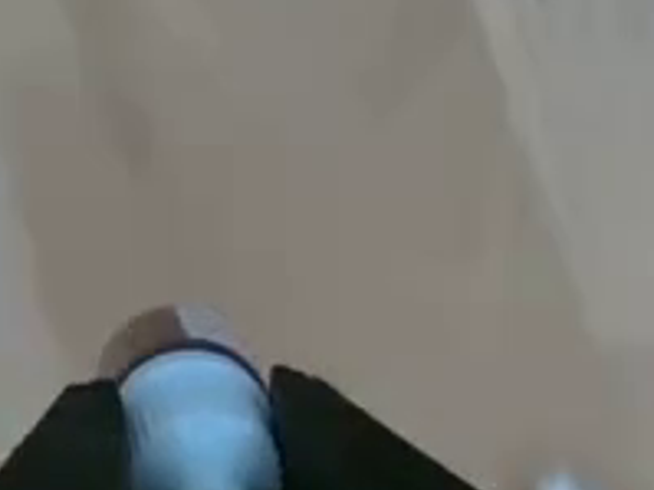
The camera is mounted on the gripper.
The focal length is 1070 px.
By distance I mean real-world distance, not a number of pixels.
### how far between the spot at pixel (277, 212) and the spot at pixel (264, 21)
3.5 centimeters

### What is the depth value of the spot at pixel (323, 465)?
8.5 centimeters

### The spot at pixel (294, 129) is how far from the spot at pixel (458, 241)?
3.7 centimeters

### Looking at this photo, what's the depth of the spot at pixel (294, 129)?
19.8 centimeters

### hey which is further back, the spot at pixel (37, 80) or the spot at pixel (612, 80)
the spot at pixel (612, 80)

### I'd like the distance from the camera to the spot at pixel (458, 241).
20.7 centimeters

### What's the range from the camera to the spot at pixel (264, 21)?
19.6 centimeters

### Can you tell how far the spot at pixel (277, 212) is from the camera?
19.8 centimeters

